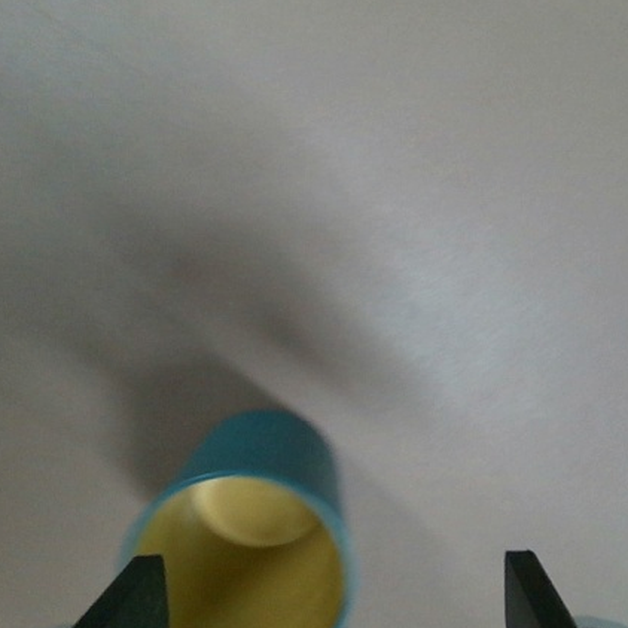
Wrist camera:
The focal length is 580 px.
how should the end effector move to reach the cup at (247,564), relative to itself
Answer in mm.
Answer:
Shift 50 mm left, 57 mm down and 109 mm forward.
